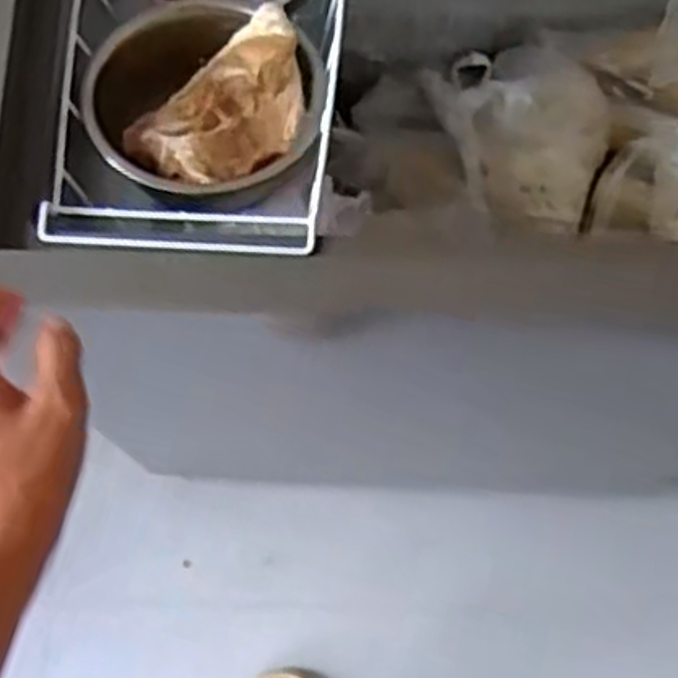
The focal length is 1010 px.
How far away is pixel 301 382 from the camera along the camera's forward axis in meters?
1.32

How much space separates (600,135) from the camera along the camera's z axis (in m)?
1.11

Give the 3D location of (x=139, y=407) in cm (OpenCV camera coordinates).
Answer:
(-25.6, 8.7, 128.3)

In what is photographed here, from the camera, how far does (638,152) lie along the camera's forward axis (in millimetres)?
1050

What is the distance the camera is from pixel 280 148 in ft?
2.38

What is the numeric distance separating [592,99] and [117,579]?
83.4 centimetres

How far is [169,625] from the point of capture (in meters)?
1.34

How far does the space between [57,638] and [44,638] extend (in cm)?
1.7

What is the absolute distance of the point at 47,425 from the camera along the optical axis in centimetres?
45.5

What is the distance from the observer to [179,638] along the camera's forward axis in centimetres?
134.5

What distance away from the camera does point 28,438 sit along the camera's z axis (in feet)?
1.48

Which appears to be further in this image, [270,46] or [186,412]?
[186,412]

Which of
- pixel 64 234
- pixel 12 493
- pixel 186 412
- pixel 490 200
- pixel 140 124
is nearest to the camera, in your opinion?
pixel 12 493

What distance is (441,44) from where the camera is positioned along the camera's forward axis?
1163 mm

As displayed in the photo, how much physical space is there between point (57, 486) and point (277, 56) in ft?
1.25

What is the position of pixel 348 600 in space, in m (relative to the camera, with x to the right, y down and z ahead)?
(0.012, 0.346, 1.364)

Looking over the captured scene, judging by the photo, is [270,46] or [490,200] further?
[490,200]

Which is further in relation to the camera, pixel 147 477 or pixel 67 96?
pixel 147 477

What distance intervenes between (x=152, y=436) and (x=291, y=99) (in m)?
0.68

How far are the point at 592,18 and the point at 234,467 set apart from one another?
0.70 metres

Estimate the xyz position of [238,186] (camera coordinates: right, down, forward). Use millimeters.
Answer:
(-71, -108, 705)

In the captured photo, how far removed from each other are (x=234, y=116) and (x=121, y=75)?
9.6 centimetres

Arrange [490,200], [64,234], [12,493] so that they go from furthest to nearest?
1. [490,200]
2. [64,234]
3. [12,493]
